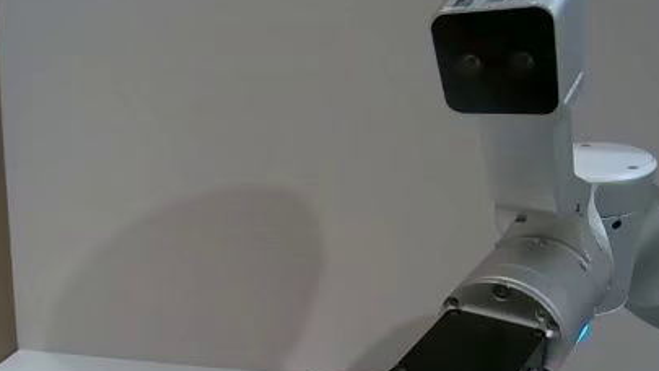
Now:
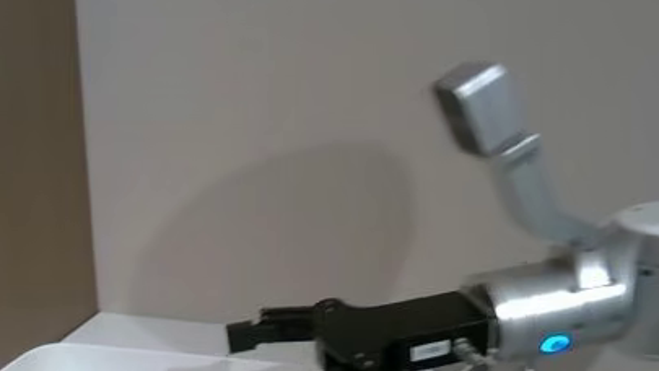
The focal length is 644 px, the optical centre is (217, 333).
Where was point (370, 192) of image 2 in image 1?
[284, 232]
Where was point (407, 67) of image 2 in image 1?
[317, 117]
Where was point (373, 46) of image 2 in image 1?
[285, 96]
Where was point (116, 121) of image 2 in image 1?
[36, 159]
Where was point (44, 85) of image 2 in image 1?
out of view
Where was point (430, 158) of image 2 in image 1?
[339, 202]
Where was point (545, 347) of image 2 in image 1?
moved
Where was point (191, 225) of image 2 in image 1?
[112, 262]
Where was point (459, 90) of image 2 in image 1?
moved
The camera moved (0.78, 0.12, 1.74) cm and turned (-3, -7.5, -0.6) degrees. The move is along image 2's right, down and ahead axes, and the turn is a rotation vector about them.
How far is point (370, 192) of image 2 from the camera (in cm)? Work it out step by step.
In image 1: (284, 232)
Lens distortion: small
Without the rotation = (284, 232) rotated by (3, 7.5, 0.6) degrees = (373, 196)
Parallax in y = 196 − 192 = 4 px, too small to triangulate
Depth by eye ≈ 83.8 cm
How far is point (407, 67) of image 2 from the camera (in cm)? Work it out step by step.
In image 1: (317, 117)
Lens distortion: small
Without the rotation = (317, 117) rotated by (3, 7.5, 0.6) degrees = (411, 73)
Parallax in y = 73 − 67 = 6 px, too small to triangulate
Depth by eye ≈ 77.6 cm
